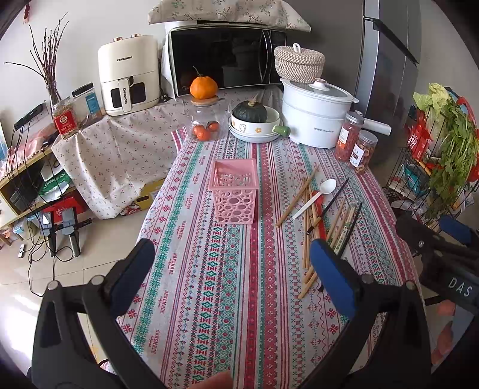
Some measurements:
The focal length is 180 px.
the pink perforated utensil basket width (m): 0.068
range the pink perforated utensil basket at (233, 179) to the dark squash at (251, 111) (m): 0.247
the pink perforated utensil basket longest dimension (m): 0.116
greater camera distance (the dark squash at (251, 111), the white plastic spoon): dark squash
